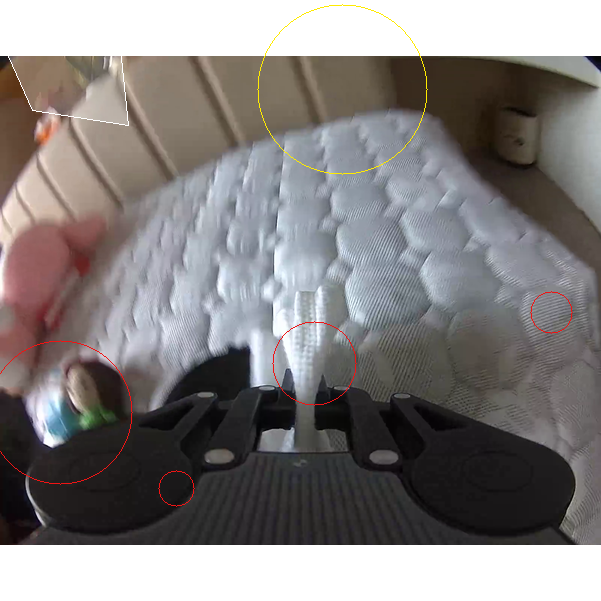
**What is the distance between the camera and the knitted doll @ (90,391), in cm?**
22.6

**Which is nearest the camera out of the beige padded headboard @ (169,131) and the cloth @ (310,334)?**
cloth

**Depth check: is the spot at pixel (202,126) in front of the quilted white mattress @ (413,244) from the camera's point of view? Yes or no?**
No

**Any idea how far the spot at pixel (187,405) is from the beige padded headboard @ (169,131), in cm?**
63.2

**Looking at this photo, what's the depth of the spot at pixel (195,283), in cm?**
32.0

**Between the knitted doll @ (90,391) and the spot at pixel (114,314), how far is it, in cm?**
16.3

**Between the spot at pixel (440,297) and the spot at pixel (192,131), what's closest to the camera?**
spot at pixel (440,297)

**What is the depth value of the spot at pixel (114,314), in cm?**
35.5

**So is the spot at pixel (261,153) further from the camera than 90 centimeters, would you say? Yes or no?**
No

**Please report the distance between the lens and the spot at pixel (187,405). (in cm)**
7.8

